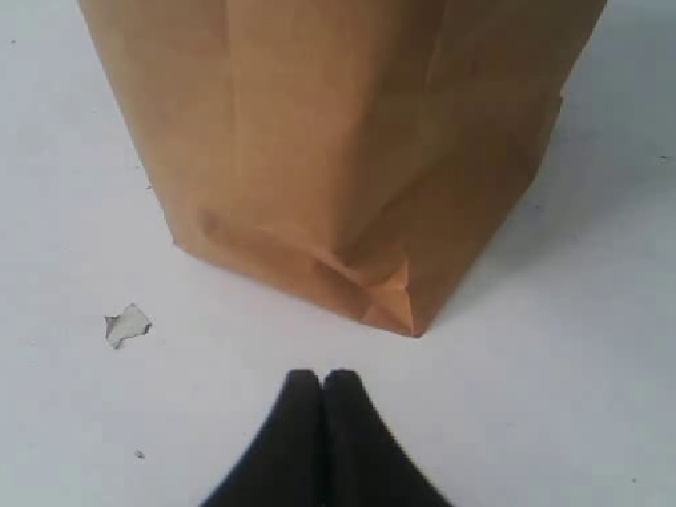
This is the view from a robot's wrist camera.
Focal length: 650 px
am i right that the surface at (196, 248) is further from camera than the surface at (242, 161)
Answer yes or no. Answer: Yes
Need depth of the surface at (225, 229) from the camera. A rough figure will do. Answer: About 275 mm from the camera.
Which is farther away in this picture, the surface at (520, 503) or the surface at (619, 36)? Answer: The surface at (619, 36) is the more distant one.
Give the depth of the surface at (640, 399) relative to the camera. A rough figure will do. Answer: Roughly 237 mm.
I want to know how far the surface at (453, 160) is from the camera. A rough figure will do. Answer: Close to 260 mm.
What is the Euclidean distance between the surface at (640, 399) and the surface at (520, 503)? A rough figure will do. Answer: Roughly 62 mm.
How far is it from the surface at (196, 248) over to the surface at (225, 229)? A rough figure will do. Answer: Around 28 mm, point to point.
Estimate the real-world distance between the surface at (619, 36) and the surface at (242, 161). A rough figure will do. Answer: They're about 341 mm apart.
